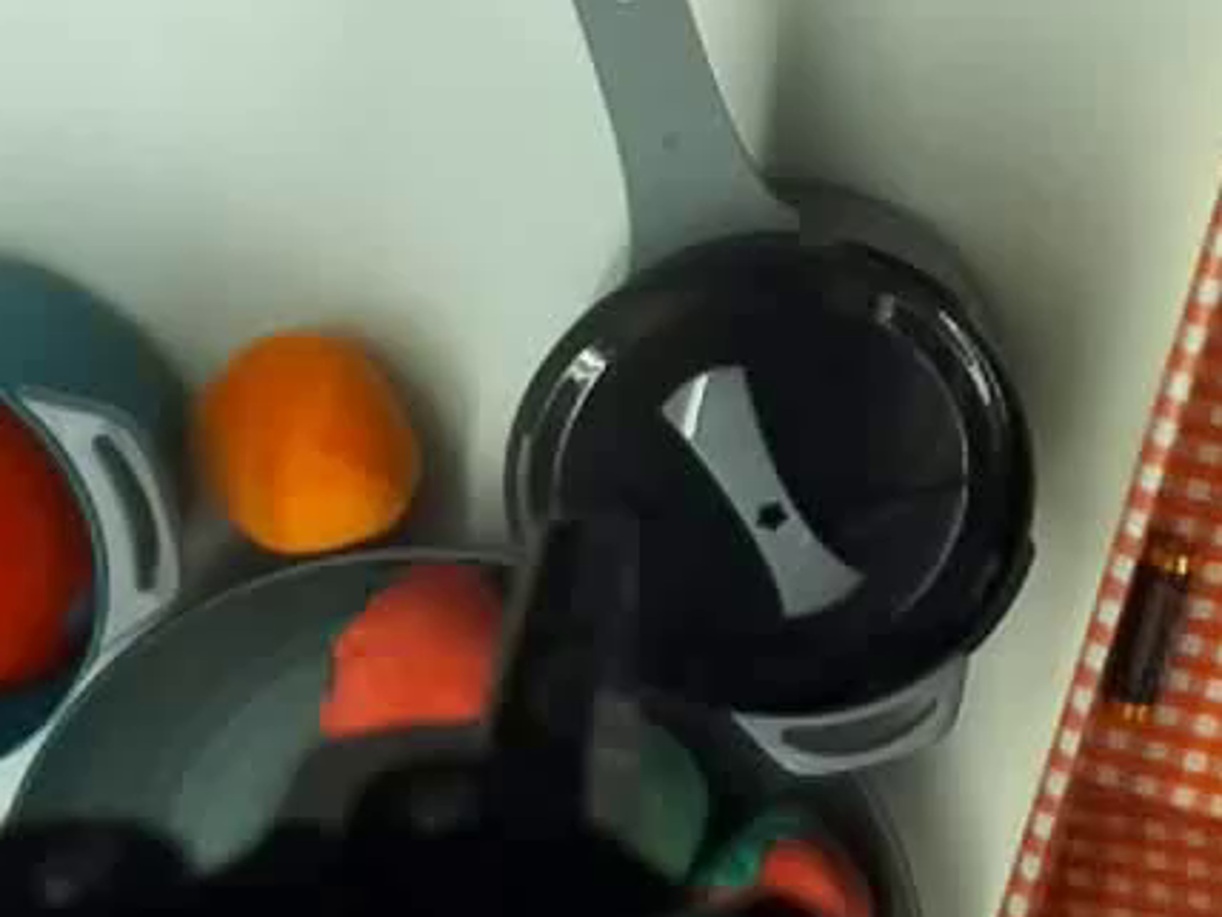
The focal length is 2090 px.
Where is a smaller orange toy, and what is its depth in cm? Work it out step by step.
Location: (301, 424)
Edge pixels: (269, 339), (345, 545)
Apparent size = √((345 - 269)² + (545 - 339)²) = 220 px
Actual size ≈ 5.4 cm
Depth = focal length · actual size / apparent size = 2090 · 5.4 / 220 = 51.3 cm
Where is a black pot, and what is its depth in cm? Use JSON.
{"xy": [769, 404], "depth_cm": 45.0}
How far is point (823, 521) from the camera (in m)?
0.459
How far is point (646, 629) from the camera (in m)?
0.469
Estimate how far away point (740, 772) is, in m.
0.560
